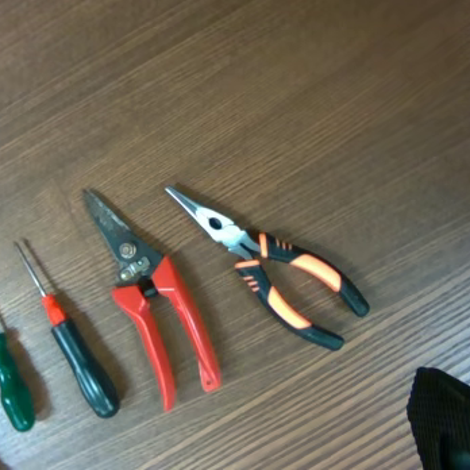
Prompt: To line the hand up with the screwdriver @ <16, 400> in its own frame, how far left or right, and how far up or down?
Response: left by 13.1cm, then down by 17.4cm

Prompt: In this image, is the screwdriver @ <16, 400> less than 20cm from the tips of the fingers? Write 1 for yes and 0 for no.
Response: 0

